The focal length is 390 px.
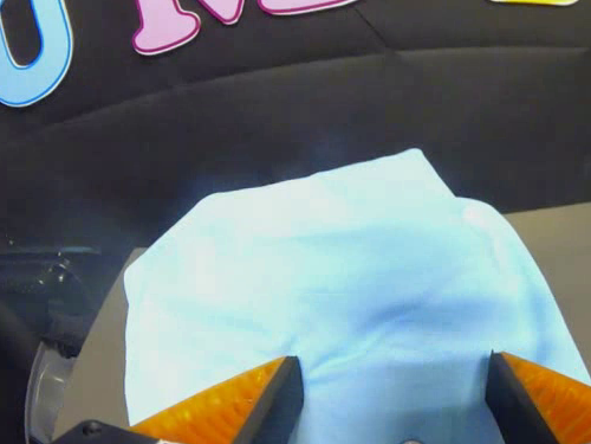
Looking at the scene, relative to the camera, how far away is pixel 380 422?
127 millimetres

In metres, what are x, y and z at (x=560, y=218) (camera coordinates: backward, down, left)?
(-0.187, -0.001, -0.152)

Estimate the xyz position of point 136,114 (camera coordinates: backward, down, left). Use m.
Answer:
(-0.580, -0.192, 0.272)

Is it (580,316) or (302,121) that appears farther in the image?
(302,121)

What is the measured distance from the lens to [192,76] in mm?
527

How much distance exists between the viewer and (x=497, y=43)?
1.342ft

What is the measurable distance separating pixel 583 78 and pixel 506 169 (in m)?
0.213

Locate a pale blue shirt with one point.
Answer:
(350, 296)

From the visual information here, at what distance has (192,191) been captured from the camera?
66.9cm

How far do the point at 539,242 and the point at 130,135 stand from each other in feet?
2.053

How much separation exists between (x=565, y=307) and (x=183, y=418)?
0.169m

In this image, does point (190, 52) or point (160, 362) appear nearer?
point (160, 362)

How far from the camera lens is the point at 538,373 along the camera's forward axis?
0.349ft

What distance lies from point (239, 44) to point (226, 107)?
0.362 ft

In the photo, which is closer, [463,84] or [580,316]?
[580,316]

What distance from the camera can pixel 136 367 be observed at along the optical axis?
0.181 m

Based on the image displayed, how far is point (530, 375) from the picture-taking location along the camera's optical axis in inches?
4.19

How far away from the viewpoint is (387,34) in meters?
0.438
